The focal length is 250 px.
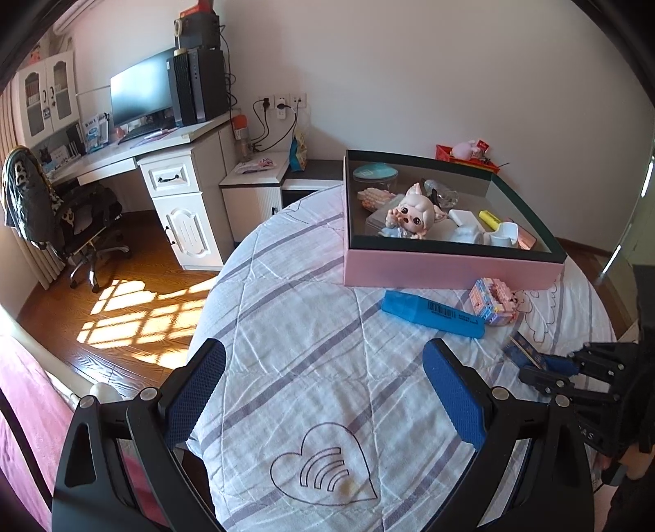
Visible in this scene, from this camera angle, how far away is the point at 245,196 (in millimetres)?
1109

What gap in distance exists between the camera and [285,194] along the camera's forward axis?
111.4cm

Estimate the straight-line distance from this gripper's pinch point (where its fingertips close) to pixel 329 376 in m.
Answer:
0.07

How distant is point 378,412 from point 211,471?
13.0 centimetres

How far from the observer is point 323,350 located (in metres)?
0.19

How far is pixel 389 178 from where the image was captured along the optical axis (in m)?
0.35

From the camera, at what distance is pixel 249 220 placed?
1211mm

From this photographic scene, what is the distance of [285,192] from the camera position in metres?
1.10

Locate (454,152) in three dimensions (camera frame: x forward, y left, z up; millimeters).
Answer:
(1109, -703, 628)

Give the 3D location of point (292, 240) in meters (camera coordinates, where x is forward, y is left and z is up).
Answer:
(0.290, 0.035, 0.033)

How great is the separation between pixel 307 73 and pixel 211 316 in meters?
1.30

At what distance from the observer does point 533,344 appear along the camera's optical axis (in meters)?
0.18

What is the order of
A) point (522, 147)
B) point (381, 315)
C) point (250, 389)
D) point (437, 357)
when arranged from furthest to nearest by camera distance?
point (522, 147) > point (381, 315) > point (250, 389) > point (437, 357)

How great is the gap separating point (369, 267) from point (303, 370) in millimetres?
110

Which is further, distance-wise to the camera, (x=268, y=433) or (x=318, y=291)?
(x=318, y=291)

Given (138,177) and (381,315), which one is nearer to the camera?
(381,315)

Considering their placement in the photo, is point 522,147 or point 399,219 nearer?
point 399,219

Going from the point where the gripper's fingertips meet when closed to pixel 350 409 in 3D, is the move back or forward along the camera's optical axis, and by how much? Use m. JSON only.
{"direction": "forward", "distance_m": 0.027}

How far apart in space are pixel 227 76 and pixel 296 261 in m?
1.36

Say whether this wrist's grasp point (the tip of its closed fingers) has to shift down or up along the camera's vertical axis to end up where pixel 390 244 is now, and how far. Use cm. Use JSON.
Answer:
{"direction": "up", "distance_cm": 5.7}

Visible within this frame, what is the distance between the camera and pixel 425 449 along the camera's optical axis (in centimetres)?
13.1

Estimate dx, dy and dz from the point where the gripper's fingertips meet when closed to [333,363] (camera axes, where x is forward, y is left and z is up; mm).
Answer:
(55, -8, -38)

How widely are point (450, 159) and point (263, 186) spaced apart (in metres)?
0.92

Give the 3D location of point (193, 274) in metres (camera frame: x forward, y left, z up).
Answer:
(1.256, 0.704, -0.026)

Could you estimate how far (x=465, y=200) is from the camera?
379mm

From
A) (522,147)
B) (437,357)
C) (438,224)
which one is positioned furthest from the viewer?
(522,147)

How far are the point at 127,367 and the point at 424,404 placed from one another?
1.23 m
